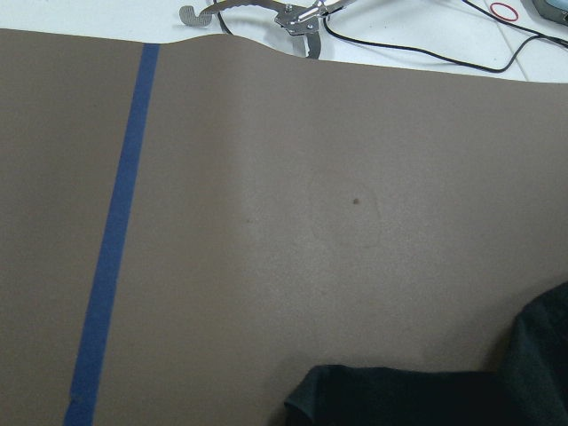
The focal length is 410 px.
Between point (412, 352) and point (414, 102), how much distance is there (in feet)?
0.545

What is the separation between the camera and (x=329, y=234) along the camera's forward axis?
210mm

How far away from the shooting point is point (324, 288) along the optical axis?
19.4 cm

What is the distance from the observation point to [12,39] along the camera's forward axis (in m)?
0.249

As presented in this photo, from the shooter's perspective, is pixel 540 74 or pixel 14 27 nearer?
pixel 14 27

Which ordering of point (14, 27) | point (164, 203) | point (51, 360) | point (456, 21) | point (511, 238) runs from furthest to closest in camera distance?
point (456, 21), point (14, 27), point (511, 238), point (164, 203), point (51, 360)

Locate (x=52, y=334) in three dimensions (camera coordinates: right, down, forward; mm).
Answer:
(-93, 48, 165)

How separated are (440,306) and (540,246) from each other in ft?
0.254

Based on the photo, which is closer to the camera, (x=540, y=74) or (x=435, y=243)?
(x=435, y=243)

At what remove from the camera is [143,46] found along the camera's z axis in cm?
26.3

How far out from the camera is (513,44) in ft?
1.758

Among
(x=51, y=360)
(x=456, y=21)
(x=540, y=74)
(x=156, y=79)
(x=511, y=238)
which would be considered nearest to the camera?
(x=51, y=360)

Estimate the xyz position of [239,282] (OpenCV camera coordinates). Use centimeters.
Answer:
(-2.1, 3.1, 18.8)

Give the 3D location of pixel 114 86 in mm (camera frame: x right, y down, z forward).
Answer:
(-99, -75, 241)

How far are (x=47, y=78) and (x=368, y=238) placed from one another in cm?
20.2

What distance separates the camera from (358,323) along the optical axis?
18.7cm

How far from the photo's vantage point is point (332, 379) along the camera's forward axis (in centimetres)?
16.8

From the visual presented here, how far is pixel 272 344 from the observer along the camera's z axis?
17.6cm

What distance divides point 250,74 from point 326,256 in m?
0.130

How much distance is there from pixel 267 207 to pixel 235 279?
0.043 m

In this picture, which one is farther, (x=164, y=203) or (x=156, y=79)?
(x=156, y=79)

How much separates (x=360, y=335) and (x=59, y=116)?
0.634 ft

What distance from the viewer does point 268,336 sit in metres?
0.178
